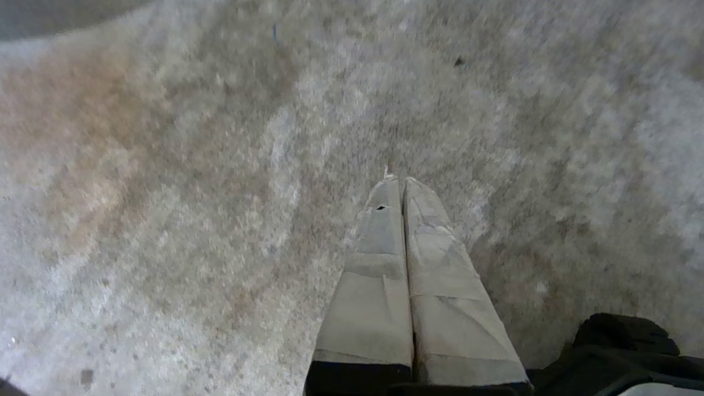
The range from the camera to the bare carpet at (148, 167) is 55.7 centimeters.
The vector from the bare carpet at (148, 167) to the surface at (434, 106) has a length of 39.7 centimeters.
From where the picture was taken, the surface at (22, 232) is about 56.2 centimeters away.
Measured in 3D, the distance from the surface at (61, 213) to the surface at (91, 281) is 10.1 centimeters.
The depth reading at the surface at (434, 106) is 54.7 centimeters.
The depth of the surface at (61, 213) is 56.1 centimeters.
